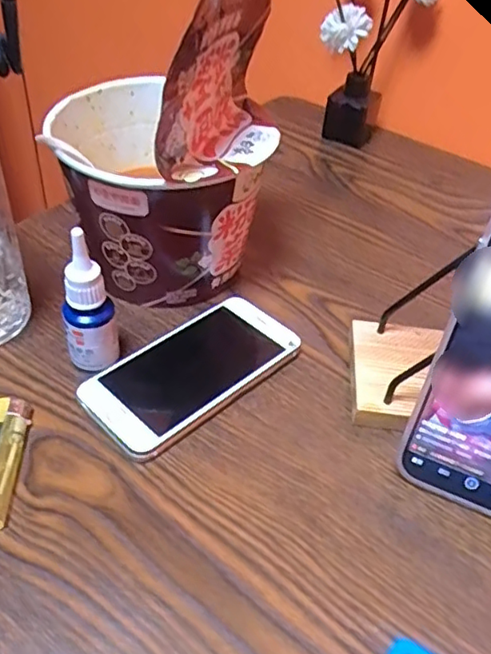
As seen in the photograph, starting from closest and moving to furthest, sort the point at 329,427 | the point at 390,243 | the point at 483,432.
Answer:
the point at 483,432, the point at 329,427, the point at 390,243

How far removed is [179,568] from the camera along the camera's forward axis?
0.943 ft

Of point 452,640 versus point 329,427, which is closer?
point 452,640

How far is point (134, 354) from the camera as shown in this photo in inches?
14.83

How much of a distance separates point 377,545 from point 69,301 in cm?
21.1

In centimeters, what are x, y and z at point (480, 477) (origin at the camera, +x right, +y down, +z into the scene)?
(12.2, 7.8, 31.5)

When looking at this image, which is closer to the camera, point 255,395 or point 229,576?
point 229,576

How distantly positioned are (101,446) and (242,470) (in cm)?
7.9

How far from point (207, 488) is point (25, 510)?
0.308 feet

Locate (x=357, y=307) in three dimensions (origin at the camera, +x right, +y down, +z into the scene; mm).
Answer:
(81, -14, 442)

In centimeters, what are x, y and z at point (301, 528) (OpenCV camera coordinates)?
(2.9, 10.2, 30.6)

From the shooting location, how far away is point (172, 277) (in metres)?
0.40

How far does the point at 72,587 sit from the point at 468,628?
18.4 centimetres

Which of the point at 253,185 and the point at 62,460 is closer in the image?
the point at 62,460

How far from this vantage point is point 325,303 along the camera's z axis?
17.39 inches

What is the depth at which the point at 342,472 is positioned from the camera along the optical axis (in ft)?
1.09

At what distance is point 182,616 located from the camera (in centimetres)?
27.1

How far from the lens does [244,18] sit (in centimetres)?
37.0

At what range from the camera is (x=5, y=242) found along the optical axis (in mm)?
358

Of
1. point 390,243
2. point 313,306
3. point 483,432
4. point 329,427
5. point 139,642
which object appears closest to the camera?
point 139,642

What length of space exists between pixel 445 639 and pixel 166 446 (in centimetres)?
16.6

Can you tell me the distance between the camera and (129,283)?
406mm

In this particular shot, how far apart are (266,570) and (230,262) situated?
0.21 meters
